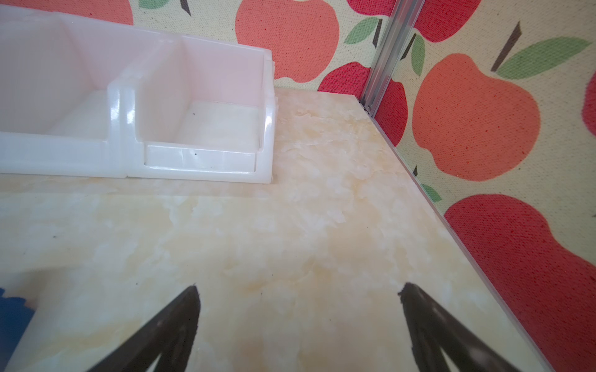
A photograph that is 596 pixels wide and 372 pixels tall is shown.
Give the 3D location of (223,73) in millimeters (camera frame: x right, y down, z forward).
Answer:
(-107, -137, 292)

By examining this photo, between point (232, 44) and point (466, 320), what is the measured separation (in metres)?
0.370

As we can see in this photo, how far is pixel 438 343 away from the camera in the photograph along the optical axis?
0.072 metres

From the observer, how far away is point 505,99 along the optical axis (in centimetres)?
24.1

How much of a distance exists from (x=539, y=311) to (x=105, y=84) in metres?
0.573

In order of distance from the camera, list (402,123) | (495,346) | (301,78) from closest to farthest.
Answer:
(495,346)
(402,123)
(301,78)

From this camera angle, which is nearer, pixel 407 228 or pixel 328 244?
pixel 328 244

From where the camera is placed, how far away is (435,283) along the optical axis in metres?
0.190

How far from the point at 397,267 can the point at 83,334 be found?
230 mm

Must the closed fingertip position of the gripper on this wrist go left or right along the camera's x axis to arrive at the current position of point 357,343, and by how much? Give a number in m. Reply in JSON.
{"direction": "right", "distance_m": 0.041}

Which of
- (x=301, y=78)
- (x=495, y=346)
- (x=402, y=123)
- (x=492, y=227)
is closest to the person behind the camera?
(x=495, y=346)

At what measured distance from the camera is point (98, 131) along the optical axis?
0.236 m

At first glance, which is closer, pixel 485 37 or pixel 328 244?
pixel 328 244

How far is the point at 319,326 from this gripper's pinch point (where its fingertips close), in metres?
0.077

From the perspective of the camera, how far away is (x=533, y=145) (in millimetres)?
218

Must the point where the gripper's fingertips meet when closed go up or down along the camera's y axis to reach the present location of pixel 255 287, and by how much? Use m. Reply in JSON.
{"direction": "down", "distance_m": 0.029}

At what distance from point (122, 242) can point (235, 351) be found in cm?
11.7

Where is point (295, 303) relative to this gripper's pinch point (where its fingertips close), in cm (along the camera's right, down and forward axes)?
(-0.2, 3.9, 6.4)

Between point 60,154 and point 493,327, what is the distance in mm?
378

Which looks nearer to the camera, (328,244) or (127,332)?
(127,332)

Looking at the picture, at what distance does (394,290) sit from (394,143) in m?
0.309

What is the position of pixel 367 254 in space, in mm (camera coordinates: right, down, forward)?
(63, 68, 197)

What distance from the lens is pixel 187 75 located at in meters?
0.284

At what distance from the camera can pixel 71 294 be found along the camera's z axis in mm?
137

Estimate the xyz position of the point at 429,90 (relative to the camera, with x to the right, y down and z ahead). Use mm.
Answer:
(210, -133, 340)

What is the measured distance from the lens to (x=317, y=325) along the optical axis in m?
0.151

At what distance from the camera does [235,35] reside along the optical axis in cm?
36.5
